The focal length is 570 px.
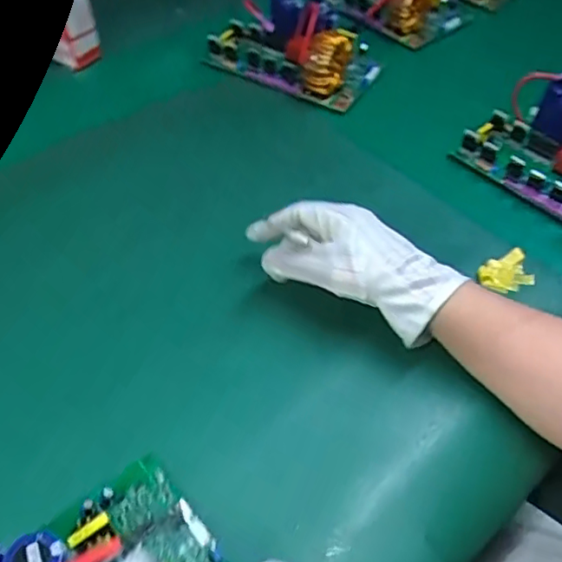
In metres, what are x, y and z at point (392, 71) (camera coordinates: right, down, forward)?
(0.148, -0.279, 0.749)

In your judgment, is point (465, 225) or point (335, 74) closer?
point (465, 225)

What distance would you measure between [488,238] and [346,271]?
7.85 inches

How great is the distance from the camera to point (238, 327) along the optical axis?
1.576 feet

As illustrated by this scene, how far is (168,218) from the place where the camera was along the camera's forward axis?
20.35 inches

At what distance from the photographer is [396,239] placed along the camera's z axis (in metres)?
0.412

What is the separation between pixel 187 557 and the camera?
0.341m

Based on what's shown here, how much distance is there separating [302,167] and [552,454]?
1.146ft

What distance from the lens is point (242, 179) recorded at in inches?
21.74

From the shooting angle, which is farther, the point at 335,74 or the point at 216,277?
the point at 335,74

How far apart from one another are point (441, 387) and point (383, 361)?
4.6cm

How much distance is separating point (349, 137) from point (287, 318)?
24.5cm

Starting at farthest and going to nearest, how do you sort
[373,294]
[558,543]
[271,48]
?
[271,48] → [558,543] → [373,294]

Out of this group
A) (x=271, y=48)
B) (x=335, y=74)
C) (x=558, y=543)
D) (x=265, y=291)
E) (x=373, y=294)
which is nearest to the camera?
(x=373, y=294)

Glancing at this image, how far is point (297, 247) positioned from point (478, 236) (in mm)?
207

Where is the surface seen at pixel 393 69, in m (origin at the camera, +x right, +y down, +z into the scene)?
(0.149, -0.280, 0.746)

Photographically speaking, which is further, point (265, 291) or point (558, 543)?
point (558, 543)

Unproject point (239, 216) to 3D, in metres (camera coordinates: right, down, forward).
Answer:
(-0.038, -0.060, 0.530)

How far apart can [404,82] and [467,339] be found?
0.452 m

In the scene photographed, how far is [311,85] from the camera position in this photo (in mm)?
628

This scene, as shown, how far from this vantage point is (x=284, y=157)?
58.1 centimetres

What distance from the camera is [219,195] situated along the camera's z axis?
1.753 ft

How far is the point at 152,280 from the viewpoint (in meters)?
0.502
